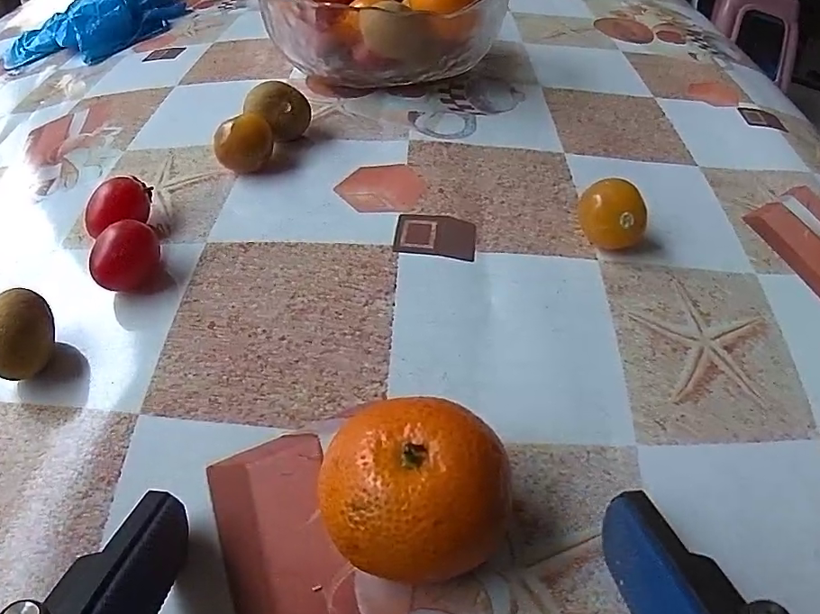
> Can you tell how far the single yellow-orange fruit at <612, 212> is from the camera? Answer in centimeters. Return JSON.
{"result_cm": 15.9}
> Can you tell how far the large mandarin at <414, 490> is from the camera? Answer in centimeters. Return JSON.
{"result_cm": 9.2}
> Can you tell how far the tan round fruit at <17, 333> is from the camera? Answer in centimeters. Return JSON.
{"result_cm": 12.7}
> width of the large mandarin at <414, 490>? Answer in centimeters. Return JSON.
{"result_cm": 3.6}
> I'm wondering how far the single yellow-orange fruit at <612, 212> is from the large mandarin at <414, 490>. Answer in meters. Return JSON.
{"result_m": 0.114}
